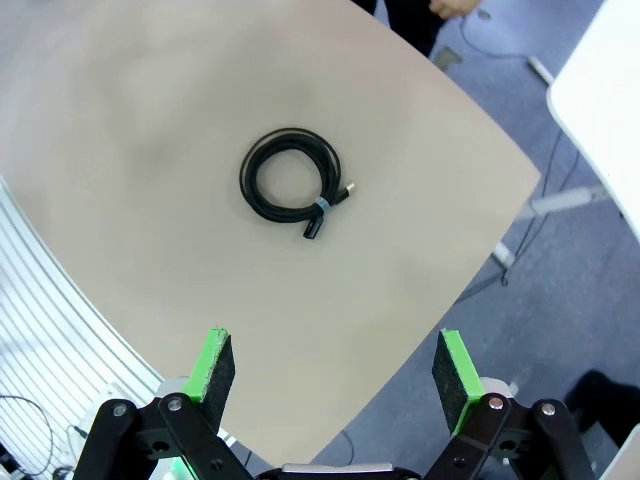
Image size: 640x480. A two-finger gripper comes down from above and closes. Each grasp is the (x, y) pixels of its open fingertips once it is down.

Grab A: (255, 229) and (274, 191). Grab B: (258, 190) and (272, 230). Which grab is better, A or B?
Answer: A

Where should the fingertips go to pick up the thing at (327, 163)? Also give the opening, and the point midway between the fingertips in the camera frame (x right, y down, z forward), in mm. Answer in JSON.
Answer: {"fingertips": [[278, 235], [291, 199]], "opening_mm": 49, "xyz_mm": [-47, -40, 455]}

